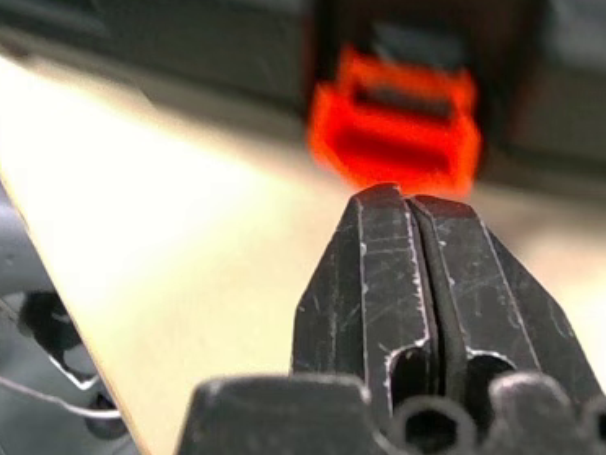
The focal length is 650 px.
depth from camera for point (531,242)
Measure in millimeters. 145
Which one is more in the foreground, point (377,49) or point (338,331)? point (338,331)
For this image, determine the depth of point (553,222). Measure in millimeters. 146
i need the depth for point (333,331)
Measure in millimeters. 68
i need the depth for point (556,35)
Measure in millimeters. 88
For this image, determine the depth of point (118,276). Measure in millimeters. 148
